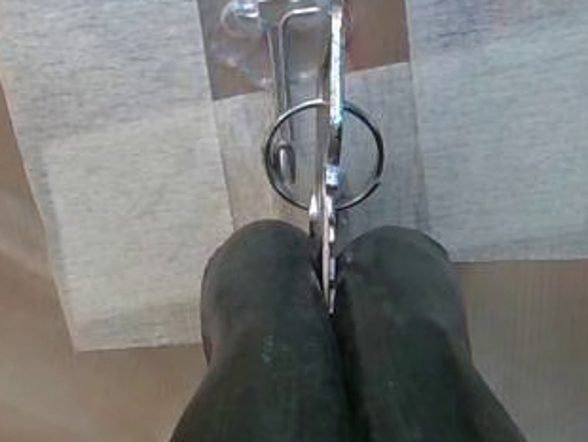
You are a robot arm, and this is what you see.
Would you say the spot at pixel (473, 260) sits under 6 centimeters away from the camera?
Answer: Nope
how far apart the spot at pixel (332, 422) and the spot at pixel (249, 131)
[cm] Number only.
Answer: 6.9
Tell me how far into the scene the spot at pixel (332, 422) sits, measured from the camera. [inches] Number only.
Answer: 2.6
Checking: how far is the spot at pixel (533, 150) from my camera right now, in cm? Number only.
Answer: 12.7
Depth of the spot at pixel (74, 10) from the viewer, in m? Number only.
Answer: 0.120
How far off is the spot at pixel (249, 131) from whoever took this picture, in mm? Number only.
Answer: 126
